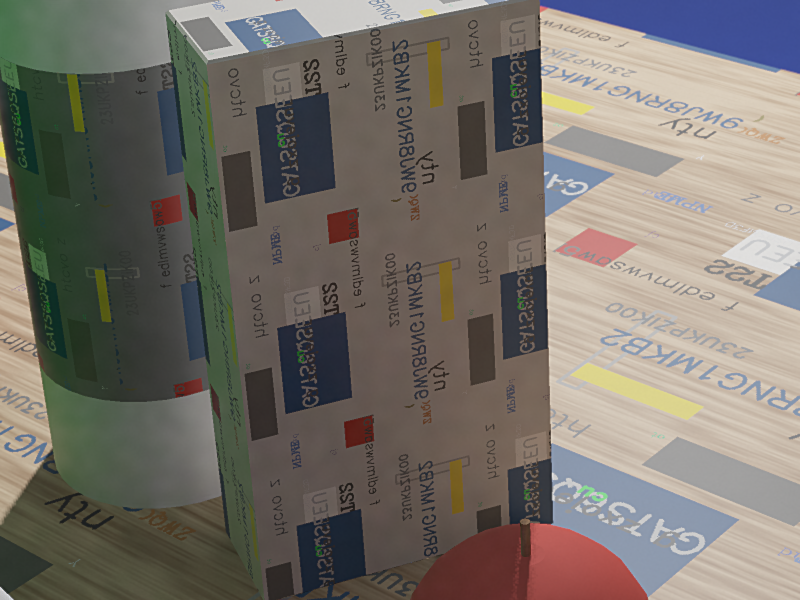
measured depth of the point at (57, 249):
65 cm
the point at (221, 12) z distance from camera:
59 cm
the point at (365, 195) distance from lens:
60 cm
camera range to the point at (463, 361):
63 cm
the point at (213, 44) camera range:
57 cm
estimated depth of the point at (481, 489):
66 cm
the point at (29, 596) depth:
66 cm
